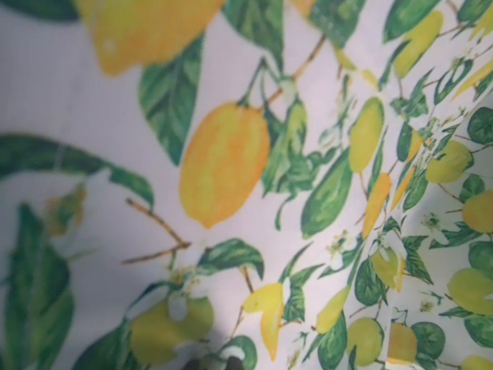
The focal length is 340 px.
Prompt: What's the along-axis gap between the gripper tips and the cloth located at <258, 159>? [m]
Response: 0.011 m.

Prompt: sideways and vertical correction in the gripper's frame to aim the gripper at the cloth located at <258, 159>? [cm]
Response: Right: 1.2 cm; up: 5.2 cm.

